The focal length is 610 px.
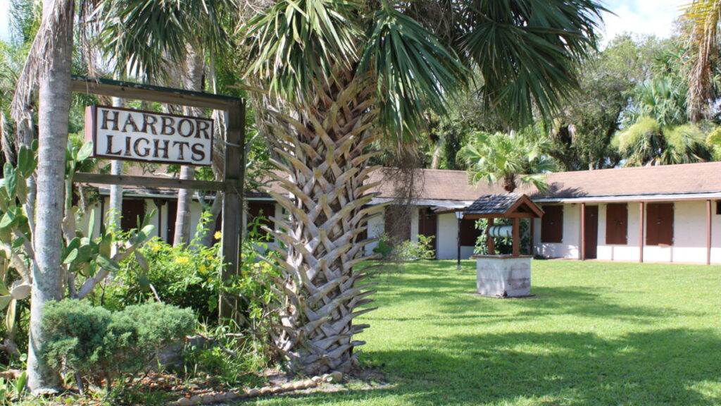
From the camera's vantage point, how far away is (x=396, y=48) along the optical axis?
507cm

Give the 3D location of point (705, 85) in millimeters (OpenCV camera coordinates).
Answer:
(4897, -1662, 8695)

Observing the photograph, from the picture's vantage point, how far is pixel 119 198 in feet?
39.0

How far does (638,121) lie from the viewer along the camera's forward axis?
90.7 feet

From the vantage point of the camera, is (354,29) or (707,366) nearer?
(354,29)

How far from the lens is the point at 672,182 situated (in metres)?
21.3

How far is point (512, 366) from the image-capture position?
6.59 metres

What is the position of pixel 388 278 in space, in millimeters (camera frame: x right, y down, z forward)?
(653, 1777, 14398)

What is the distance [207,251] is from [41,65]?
255cm

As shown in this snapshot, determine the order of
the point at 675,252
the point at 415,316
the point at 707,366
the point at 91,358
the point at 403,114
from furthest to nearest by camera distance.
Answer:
the point at 675,252, the point at 415,316, the point at 707,366, the point at 403,114, the point at 91,358

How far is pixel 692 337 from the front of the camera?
8094 millimetres

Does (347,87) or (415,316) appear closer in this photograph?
(347,87)

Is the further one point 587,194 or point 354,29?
point 587,194

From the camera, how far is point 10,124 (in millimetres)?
14344

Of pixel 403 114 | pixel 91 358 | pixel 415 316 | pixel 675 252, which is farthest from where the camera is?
pixel 675 252

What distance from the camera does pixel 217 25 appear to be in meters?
5.82

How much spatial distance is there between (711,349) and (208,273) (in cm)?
598

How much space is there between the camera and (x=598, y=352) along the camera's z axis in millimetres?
7254

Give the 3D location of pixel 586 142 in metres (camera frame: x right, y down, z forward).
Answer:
(12.19, -3.29, 33.12)

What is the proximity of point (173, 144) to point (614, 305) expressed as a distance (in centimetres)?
876

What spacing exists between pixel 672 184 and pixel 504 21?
1751 centimetres

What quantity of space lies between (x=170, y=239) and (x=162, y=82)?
16005 mm

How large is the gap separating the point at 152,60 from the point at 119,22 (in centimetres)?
48
